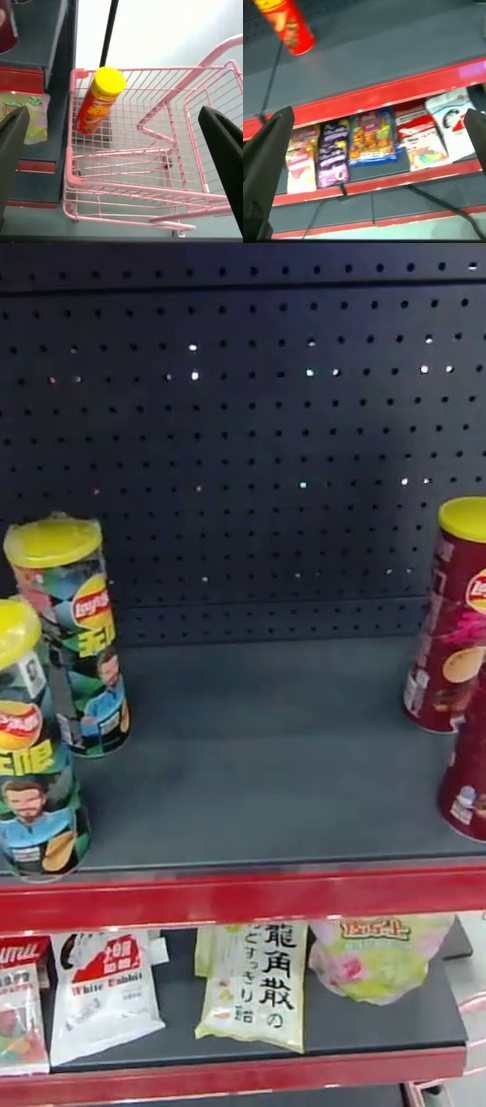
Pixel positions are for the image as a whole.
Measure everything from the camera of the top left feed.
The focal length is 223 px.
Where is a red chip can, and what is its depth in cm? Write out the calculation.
Location: (98, 100)
Edge pixels: (85, 95), (111, 106)
Apparent span = √((111 − 85)² + (106 − 95)²) = 28 px
Real span ≈ 6.3 cm
Depth = focal length × real span / apparent span = 223 × 6.3 / 28 = 50.2 cm
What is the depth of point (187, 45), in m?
1.868
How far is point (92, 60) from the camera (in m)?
1.608
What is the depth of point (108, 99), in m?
0.483
